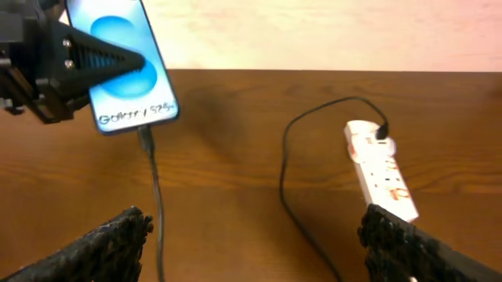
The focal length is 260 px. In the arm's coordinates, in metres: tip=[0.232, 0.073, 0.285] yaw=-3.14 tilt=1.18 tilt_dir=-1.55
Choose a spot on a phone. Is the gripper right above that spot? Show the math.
Phone: pixel (133, 100)
Going straight down, the gripper lands: below the picture
Offset right in the picture ≈ -0.111 m
Offset up in the picture ≈ 0.147 m
Picture right, in the arm's axes = (cos(yaw), sin(yaw)) = (cos(-3.14), sin(-3.14)) = (-1.000, -0.002)
Picture up, in the arm's axes = (-sin(yaw), cos(yaw)) = (0.002, -1.000)
Move = offset right × picture right + offset up × picture up = -0.111 × (-1.000, -0.002) + 0.147 × (0.002, -1.000) = (0.111, -0.147) m
New position = tip + move = (0.232, 0.073) + (0.111, -0.147) = (0.343, -0.074) m
Length of the move = √(0.111² + (-0.147)²) = 0.184 m
Lined up (within 0.02 m)? 0.184 ≥ 0.02, so no
